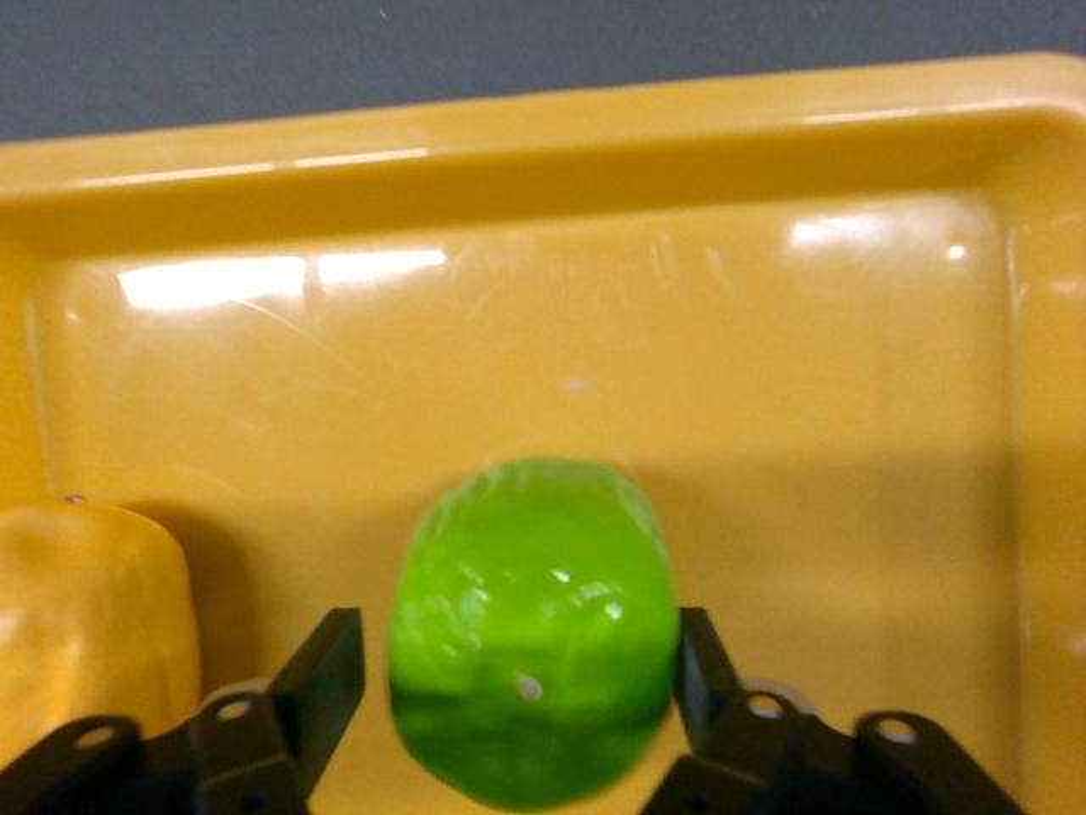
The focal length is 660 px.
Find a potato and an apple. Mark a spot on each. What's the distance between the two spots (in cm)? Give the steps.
Potato: pixel (85, 612), depth ≈ 14.8 cm
Apple: pixel (530, 612), depth ≈ 12.3 cm
Offset in the image plane ≈ 10.2 cm
Depth offset = 14.8 − 12.3 = 2.5 cm
Straight-line distance = √(offset in the image plane² + depth offset²) = √(10.2² + 2.5²) = 10.5 cm
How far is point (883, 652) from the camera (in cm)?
18.6
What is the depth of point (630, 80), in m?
0.181
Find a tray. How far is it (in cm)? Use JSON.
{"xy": [594, 153], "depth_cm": 16.4}
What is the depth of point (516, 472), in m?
0.146
